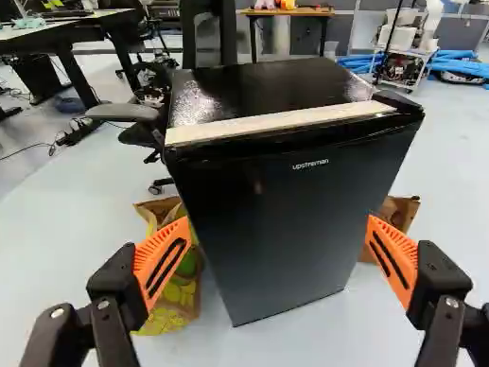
What would the black fridge at (282, 154) measure tip to tip? I need it in inches. No need to be exact. Number only.
33
Find the distance between the black fridge at (282, 154) and the camera. I need it in inches. No need to be exact. Number only.
15
